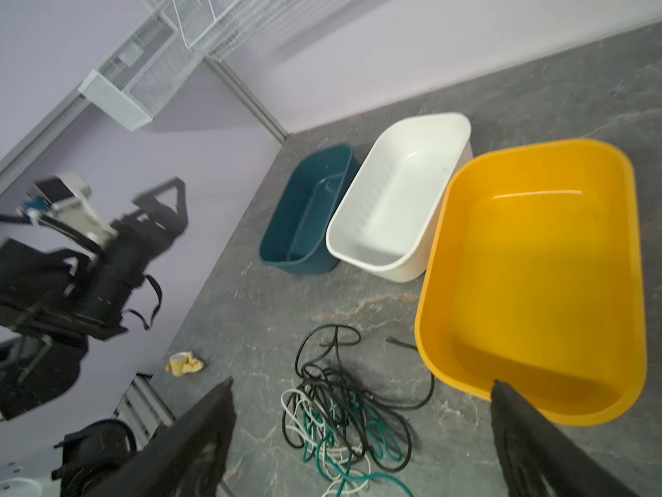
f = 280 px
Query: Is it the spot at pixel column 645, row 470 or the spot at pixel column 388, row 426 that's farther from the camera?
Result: The spot at pixel column 388, row 426.
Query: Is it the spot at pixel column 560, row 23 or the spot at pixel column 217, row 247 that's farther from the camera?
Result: The spot at pixel column 217, row 247.
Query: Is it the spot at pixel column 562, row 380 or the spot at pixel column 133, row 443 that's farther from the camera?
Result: The spot at pixel column 133, row 443.
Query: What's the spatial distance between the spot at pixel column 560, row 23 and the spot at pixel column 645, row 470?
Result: 53.9 cm.
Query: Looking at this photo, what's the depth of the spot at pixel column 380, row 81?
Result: 62.1 cm.
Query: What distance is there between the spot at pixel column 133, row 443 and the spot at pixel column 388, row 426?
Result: 38.4 cm.
